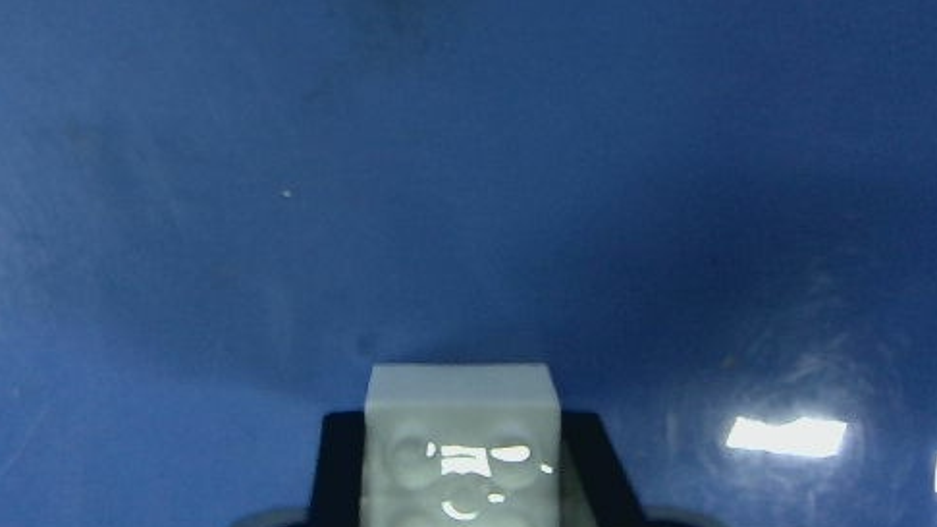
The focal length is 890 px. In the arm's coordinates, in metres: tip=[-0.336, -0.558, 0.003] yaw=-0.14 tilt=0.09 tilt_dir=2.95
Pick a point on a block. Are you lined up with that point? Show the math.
Block: at (461, 439)
Where the gripper would land: (469, 458)
Offset right in the picture ≈ -0.001 m
Offset up in the picture ≈ 0.010 m
Picture right, in the arm's axes = (cos(yaw), sin(yaw)) = (cos(-0.14), sin(-0.14)) = (0.990, -0.140)
Picture up, in the arm's axes = (-sin(yaw), cos(yaw)) = (0.140, 0.990)
Move = offset right × picture right + offset up × picture up = -0.001 × (0.990, -0.140) + 0.010 × (0.140, 0.990) = (0.000, 0.010) m
Target = tip + move = (-0.336, -0.558) + (0.000, 0.010) = (-0.336, -0.548) m
Length of the move = √(0.000² + 0.010²) = 0.010 m
Lined up (within 0.02 m)? 0.010 < 0.02, so yes
